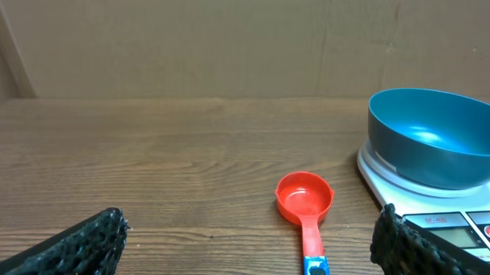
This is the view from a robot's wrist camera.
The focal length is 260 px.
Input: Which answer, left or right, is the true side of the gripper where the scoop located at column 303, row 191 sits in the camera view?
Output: right
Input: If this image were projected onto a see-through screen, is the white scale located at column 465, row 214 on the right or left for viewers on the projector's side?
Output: right
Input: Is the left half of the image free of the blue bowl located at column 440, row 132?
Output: yes
